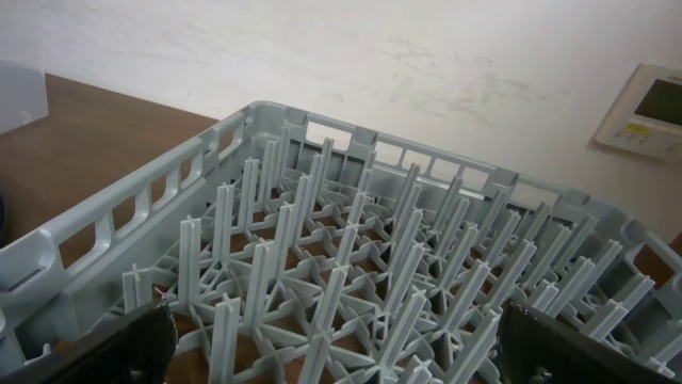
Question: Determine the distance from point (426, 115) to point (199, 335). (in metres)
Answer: approximately 0.477 metres

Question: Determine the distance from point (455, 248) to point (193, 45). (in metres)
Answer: approximately 0.527 metres

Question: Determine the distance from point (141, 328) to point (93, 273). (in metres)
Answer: approximately 0.185 metres

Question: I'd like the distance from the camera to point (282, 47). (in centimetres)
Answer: approximately 56.1 centimetres

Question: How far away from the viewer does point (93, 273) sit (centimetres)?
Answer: approximately 22.2 centimetres

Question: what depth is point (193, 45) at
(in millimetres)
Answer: approximately 578 millimetres

